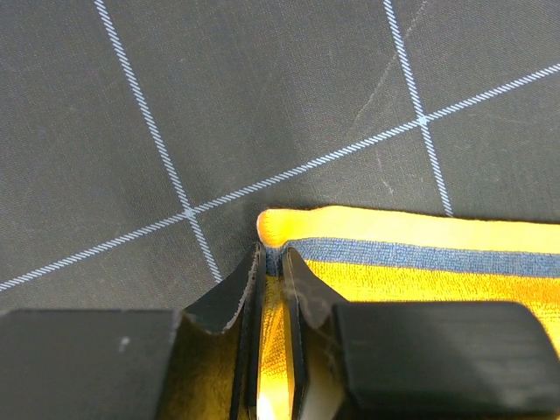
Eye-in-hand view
Input: How far away does the point at 80,156 sit from the point where this was shot? (Unit: inches)
Output: 5.5 inches
Input: Estimate the camera's range to the point at 346,194. (Unit: inches)
Output: 5.9 inches
Input: Between the point at 58,251 and the point at 80,156, what's the distance? (Unit: inches)
Output: 1.7 inches
Input: Give me the range from the camera to the point at 40,38. (Unit: inches)
Output: 5.2 inches
Input: Depth of the point at 473,63 from the viewer? (Unit: inches)
Output: 5.7 inches
Input: Taking depth into account, what's the distance between the point at 230,44 and the point at 346,194? (Unit: inches)
Output: 3.1 inches
Input: Is distance camera to the point at 400,114 smaller than 3.8 inches? (Y/N)
Output: N
